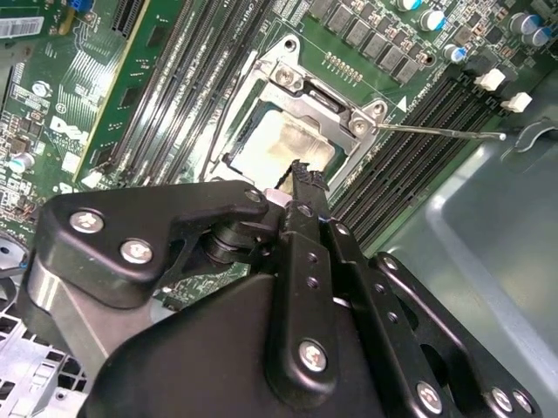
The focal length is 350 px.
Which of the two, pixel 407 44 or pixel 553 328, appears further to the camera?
pixel 407 44

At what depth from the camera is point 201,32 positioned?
158mm

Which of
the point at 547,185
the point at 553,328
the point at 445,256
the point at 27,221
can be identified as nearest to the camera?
the point at 553,328

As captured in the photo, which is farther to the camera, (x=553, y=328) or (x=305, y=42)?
(x=305, y=42)

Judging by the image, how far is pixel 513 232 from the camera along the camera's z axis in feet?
0.52

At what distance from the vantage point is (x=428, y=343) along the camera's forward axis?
3.91 inches

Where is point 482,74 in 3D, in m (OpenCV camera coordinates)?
(0.094, -0.061, 0.157)

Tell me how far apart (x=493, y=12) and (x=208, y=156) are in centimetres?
15.4

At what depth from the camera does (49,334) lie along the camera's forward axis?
0.07m

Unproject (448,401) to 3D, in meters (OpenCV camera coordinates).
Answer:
(0.034, 0.038, 0.067)

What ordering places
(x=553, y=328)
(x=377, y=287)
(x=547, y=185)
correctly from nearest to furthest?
(x=377, y=287), (x=553, y=328), (x=547, y=185)

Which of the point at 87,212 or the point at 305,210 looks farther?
the point at 305,210

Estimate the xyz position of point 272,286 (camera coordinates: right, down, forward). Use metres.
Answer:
(-0.001, 0.019, 0.085)

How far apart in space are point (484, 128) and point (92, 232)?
19.6cm

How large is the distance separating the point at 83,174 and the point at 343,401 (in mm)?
153

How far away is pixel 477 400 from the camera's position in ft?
0.26

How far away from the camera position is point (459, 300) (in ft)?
0.53

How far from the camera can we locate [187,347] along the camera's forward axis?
6.0cm

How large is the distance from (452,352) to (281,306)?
54mm

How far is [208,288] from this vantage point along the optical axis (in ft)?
0.80

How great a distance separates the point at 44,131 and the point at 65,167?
0.070 ft

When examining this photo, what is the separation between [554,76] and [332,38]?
0.376 feet

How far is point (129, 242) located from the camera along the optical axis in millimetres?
70
